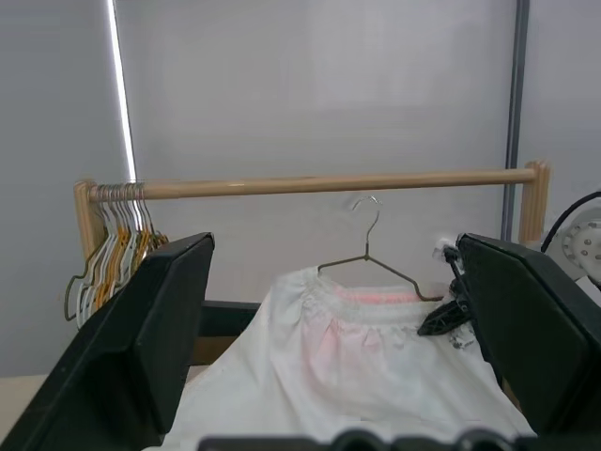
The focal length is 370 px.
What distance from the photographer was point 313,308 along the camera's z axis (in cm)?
51.6

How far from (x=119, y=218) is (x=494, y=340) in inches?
26.76

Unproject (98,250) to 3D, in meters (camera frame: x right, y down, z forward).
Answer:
(-0.349, 0.044, 0.639)

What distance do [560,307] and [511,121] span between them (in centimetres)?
109.7

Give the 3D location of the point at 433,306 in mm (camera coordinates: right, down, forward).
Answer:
(185, 113, 510)

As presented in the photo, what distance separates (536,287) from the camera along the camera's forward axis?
2.87 inches

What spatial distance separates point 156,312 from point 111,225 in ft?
2.222

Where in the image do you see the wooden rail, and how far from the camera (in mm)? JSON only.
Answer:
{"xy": [319, 184], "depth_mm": 630}

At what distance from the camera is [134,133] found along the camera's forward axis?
106.8 cm

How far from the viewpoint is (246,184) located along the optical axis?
0.637 metres

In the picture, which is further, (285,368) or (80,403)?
(285,368)

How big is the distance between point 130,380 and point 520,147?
3.770 feet

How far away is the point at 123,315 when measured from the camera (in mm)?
66

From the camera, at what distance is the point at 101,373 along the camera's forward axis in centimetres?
6.1

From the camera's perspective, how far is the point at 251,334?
1.631 ft

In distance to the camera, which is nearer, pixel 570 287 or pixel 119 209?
pixel 570 287

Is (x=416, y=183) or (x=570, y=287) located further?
(x=416, y=183)

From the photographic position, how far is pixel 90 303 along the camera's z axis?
21.86 inches

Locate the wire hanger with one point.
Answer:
(366, 256)
